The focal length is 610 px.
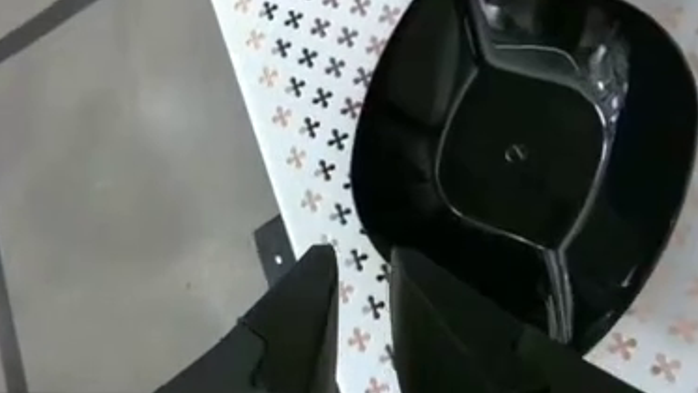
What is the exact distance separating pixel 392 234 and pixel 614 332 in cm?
6.7

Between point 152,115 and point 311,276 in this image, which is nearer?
point 311,276

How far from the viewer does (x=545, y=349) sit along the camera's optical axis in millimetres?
71

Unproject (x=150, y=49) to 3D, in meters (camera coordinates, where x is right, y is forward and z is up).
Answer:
(-0.506, 1.502, 0.374)

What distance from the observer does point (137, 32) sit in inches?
59.94

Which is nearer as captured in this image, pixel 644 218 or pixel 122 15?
pixel 644 218

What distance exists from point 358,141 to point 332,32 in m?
0.057

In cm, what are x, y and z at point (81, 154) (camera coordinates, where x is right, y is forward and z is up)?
(-71.0, 156.4, 11.2)

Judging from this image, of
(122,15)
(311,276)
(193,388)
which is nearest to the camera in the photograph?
(193,388)

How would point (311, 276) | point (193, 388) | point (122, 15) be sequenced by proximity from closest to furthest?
point (193, 388), point (311, 276), point (122, 15)

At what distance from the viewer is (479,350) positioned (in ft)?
0.231

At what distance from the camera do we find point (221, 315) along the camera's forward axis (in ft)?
4.464

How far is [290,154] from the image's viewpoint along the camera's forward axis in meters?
0.211

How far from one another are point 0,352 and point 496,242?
5.951 ft

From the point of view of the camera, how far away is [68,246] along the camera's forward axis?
1555 mm

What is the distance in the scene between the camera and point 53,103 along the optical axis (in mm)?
1619

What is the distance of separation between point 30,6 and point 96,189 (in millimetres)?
621

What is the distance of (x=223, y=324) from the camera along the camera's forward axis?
135.7cm

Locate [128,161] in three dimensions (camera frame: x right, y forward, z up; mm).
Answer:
(-559, 1500, 88)

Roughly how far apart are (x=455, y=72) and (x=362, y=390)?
0.103 m

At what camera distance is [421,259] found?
0.101 metres

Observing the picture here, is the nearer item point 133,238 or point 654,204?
point 654,204

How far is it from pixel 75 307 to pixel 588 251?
1.597m
